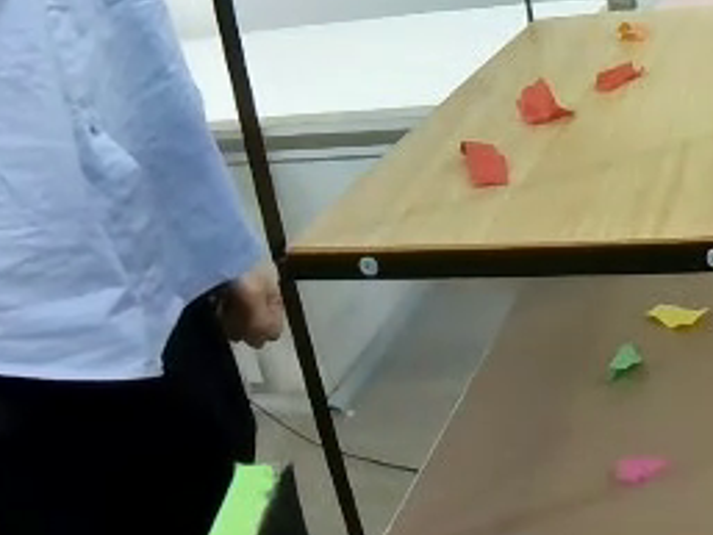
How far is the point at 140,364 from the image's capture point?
666 mm

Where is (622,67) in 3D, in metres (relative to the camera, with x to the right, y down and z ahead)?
(0.145, -0.109, 0.531)

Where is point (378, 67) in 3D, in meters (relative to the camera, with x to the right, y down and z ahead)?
(0.028, -0.277, 1.384)

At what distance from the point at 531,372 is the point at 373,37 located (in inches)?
43.17

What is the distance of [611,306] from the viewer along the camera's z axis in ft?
2.061

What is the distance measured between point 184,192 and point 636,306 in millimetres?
344

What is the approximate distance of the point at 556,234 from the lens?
0.346 meters

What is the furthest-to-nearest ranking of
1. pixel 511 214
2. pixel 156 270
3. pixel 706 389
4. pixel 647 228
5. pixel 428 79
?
pixel 428 79, pixel 156 270, pixel 706 389, pixel 511 214, pixel 647 228

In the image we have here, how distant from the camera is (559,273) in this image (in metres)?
0.346

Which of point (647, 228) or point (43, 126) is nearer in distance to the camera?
point (647, 228)

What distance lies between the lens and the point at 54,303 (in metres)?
0.623

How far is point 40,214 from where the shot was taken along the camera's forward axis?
2.003 ft

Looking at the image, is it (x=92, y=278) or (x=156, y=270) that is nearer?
(x=92, y=278)

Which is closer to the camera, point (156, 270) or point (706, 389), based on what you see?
point (706, 389)

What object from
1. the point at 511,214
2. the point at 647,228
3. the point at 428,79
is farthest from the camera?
the point at 428,79

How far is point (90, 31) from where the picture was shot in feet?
2.173

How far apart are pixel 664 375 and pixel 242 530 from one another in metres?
0.453

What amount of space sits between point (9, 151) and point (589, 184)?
0.371 m

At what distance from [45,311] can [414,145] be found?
0.925 ft

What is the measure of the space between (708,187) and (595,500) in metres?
0.175

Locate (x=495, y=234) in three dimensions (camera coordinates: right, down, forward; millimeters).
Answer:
(49, -12, 358)

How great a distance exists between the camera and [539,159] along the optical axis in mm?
424

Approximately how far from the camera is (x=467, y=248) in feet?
1.162
